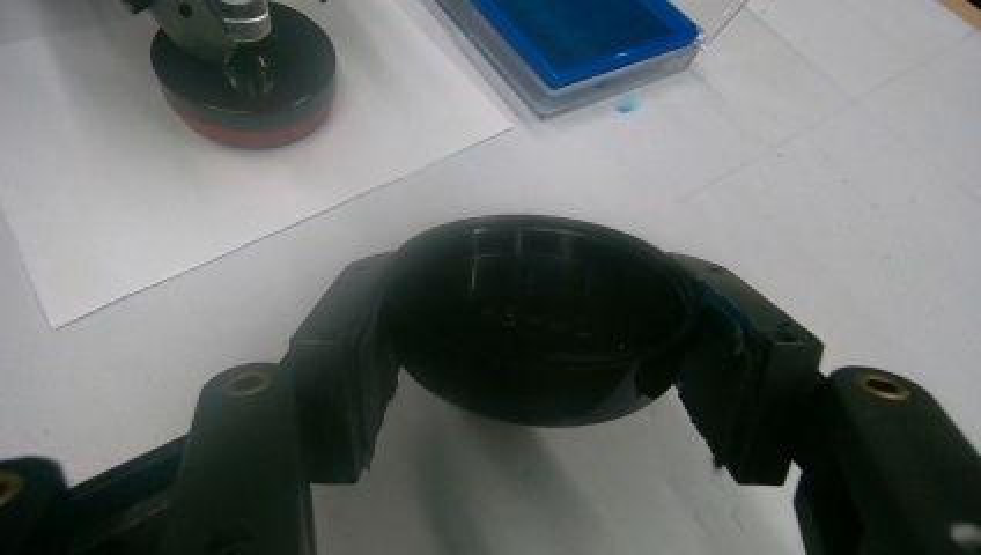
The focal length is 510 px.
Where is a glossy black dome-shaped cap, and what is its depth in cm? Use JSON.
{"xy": [570, 371], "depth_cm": 7.1}
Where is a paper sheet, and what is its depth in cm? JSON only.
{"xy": [130, 200], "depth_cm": 14.2}
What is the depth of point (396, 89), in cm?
18.4
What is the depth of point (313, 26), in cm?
16.2
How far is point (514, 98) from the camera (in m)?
0.193
